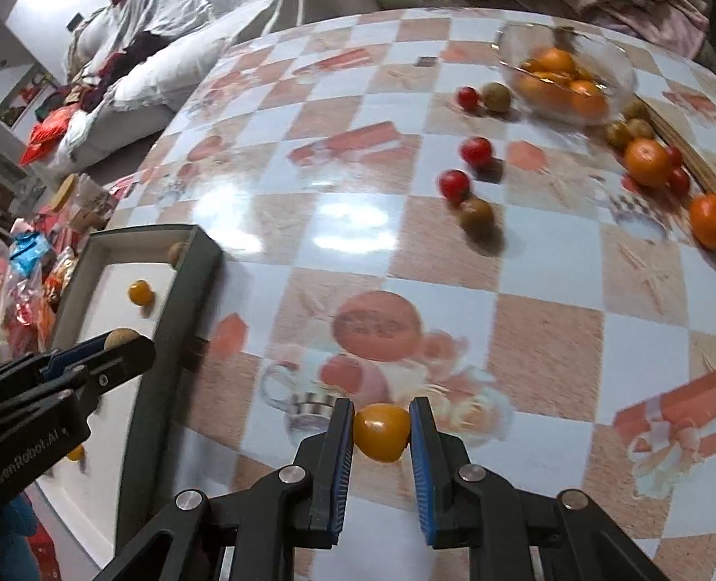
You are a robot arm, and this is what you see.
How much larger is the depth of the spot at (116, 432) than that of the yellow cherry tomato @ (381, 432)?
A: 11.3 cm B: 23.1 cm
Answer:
A
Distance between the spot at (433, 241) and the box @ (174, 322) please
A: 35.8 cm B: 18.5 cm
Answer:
B
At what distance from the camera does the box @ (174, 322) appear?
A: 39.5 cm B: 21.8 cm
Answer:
B
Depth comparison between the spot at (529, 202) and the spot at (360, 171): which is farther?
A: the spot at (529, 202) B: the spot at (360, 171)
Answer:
B
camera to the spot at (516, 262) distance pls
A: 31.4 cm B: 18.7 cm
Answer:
B
